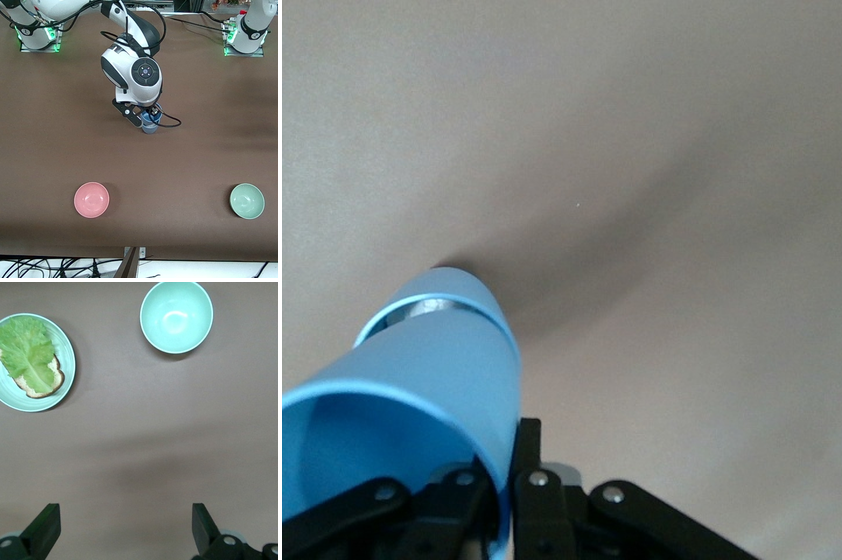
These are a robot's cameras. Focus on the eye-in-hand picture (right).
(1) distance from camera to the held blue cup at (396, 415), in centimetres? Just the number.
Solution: 18.6
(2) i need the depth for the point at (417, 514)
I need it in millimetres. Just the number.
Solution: 106
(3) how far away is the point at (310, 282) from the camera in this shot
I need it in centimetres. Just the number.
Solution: 28.9
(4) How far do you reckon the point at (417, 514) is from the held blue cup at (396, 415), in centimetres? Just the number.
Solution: 8.7
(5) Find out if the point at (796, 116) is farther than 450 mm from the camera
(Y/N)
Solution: N.
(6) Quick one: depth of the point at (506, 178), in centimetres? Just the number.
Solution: 29.4
